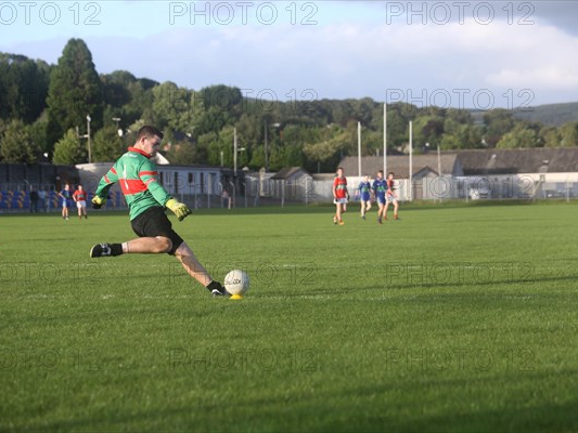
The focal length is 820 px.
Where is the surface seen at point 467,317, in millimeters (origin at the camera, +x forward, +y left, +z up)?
(8461, -1833, -1039)

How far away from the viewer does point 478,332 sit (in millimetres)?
7549

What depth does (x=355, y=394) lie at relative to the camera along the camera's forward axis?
17.6ft

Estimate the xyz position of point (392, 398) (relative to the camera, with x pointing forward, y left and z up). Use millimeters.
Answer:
(5262, -657, -1166)

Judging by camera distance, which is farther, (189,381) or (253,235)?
(253,235)

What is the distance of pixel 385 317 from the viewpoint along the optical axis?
333 inches

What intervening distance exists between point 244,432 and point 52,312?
5.06m

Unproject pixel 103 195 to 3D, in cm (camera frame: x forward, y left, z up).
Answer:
(1067, 241, 28)

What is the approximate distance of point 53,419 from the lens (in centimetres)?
486

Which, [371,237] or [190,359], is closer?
[190,359]

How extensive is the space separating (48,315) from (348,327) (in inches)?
130

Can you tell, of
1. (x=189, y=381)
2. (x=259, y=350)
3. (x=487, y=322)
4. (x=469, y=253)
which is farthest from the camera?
(x=469, y=253)

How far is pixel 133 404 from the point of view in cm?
517

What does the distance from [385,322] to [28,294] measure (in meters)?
4.98

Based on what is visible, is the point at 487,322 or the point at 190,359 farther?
the point at 487,322

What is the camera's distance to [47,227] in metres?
32.8

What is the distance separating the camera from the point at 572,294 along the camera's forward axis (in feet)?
33.8

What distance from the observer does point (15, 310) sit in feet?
30.3

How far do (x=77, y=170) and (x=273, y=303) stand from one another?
6984 centimetres

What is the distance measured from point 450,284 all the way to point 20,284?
620 centimetres

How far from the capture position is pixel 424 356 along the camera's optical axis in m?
6.51

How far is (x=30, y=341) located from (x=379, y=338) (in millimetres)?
3096

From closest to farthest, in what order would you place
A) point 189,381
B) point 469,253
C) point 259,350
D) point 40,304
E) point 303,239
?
1. point 189,381
2. point 259,350
3. point 40,304
4. point 469,253
5. point 303,239
